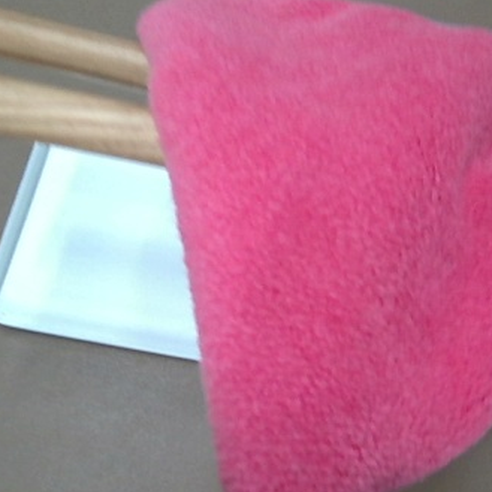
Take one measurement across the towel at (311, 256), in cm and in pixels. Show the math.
Real size ≈ 11.4 cm
Edge pixels: (149, 92), (485, 433)
Apparent size = √((485 - 149)² + (433 - 92)²) = 479 px
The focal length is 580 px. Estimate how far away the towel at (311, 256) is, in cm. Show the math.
Distance = focal length · real size / apparent size = 580 · 11.4 / 479 = 13.8 cm
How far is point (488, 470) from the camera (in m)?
0.26
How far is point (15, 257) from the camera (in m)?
0.25
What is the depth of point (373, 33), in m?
0.17
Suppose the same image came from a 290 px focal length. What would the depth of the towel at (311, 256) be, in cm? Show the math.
Distance = focal length · real size / apparent size = 290 · 11.4 / 479 = 6.9 cm
